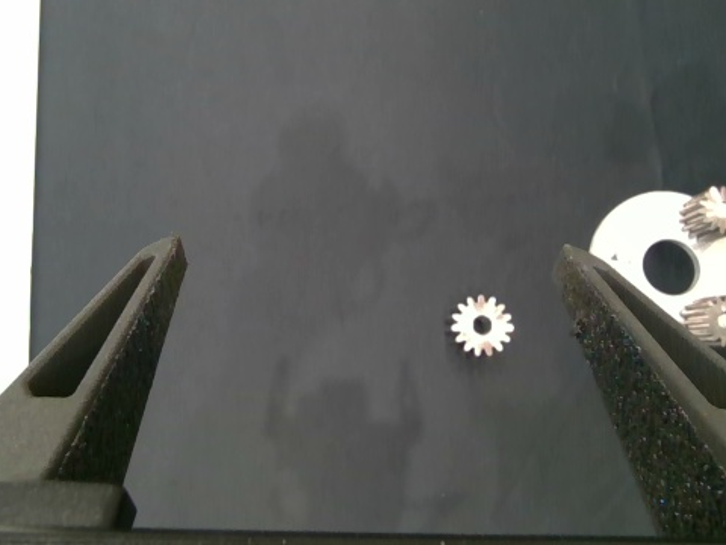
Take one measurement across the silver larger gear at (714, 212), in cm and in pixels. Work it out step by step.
True size ≈ 4.2 cm
Edge pixels: (708, 189), (722, 237)
Size in the image = √((722 - 708)² + (237 - 189)²) = 50 px
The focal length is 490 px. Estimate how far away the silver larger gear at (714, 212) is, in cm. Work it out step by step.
Depth = focal length · true size / size in the image = 490 · 4.2 / 50 = 41.2 cm
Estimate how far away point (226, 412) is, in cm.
42.5
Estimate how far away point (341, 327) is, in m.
0.436
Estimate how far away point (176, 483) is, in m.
0.415
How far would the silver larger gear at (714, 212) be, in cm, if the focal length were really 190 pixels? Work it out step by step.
Depth = focal length · true size / size in the image = 190 · 4.2 / 50 = 16.0 cm
